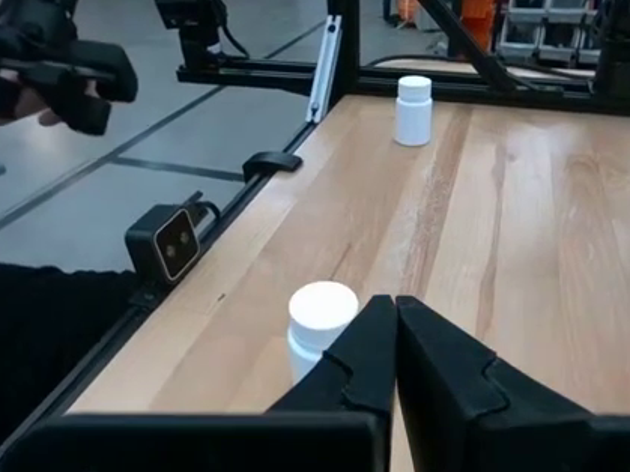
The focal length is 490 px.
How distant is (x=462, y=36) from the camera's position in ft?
1.971

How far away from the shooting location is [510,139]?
544 mm

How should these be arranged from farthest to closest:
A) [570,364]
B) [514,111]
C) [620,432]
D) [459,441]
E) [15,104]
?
[514,111] > [15,104] > [570,364] > [459,441] > [620,432]

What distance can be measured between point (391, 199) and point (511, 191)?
0.383 feet

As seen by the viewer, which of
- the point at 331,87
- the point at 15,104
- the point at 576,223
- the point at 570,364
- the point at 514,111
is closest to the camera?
the point at 570,364

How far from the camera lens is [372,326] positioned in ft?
0.281

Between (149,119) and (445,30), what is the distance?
8.303ft

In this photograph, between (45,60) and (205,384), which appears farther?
(45,60)

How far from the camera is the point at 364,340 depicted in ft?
0.263

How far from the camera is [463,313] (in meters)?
0.330

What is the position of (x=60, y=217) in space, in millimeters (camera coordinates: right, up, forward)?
(-1009, 75, 1984)

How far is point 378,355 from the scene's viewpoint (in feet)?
0.243

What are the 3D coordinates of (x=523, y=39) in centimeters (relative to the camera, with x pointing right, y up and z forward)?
(88.2, 82.7, 197.8)

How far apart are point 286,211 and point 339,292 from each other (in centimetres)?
20.8

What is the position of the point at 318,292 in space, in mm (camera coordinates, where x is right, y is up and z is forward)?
(2, -29, 253)

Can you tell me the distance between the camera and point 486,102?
63.1cm

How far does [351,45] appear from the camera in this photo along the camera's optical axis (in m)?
0.660

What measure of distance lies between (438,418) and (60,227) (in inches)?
82.78

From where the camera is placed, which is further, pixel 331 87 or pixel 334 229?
pixel 331 87

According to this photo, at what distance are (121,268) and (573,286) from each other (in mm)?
1579

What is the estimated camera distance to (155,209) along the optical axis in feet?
1.208

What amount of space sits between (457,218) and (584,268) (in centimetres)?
11.0

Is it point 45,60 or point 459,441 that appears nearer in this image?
point 459,441
